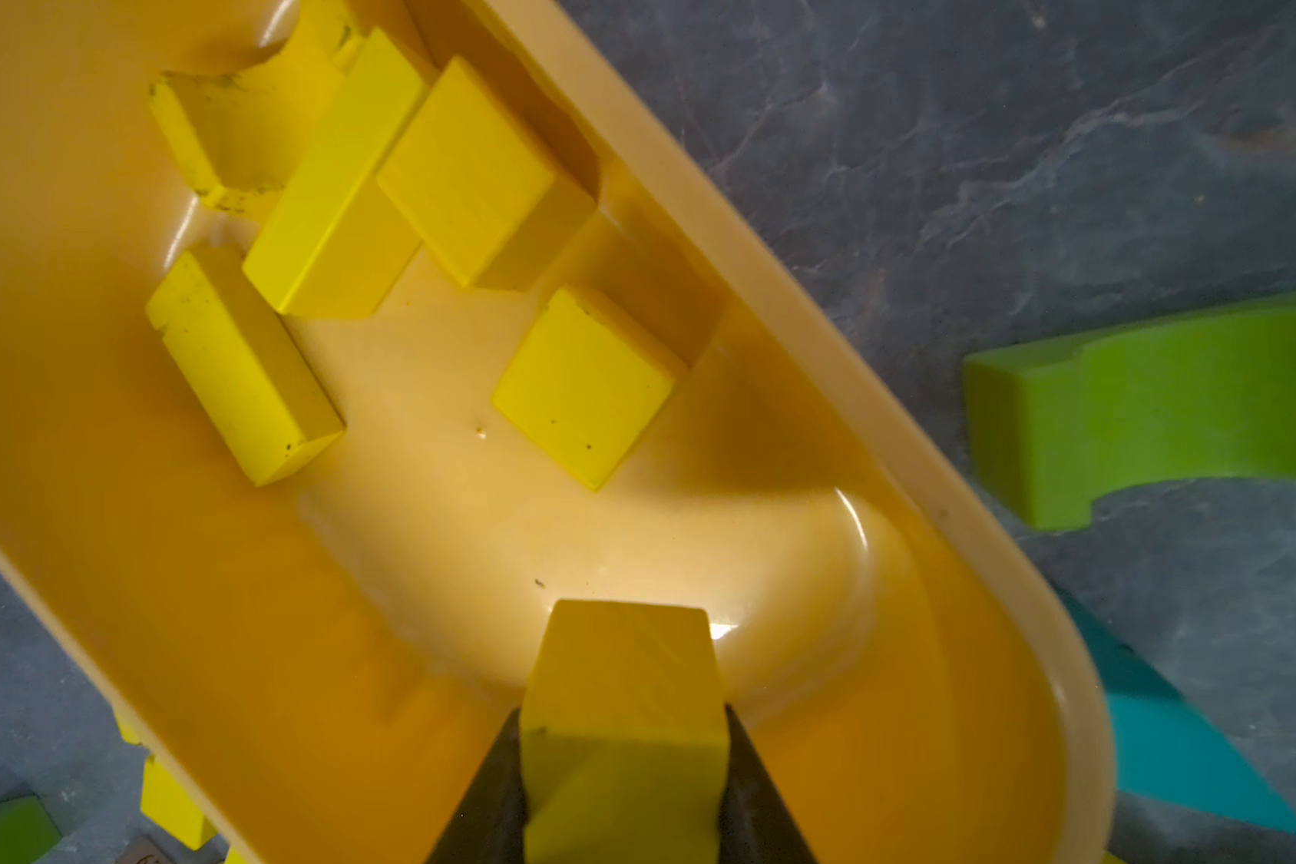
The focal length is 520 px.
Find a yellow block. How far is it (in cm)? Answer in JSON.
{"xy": [228, 340], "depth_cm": 14.7}
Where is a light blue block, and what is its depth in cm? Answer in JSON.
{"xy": [1180, 763], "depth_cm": 9.1}
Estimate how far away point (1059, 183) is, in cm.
10.3
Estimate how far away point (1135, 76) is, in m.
0.096
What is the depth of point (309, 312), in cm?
13.1
